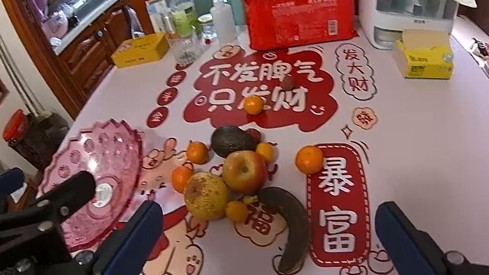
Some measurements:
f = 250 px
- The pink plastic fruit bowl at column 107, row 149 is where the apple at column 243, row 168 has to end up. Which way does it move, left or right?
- left
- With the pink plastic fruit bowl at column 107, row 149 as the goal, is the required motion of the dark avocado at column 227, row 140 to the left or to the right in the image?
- left
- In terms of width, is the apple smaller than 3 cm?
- nope
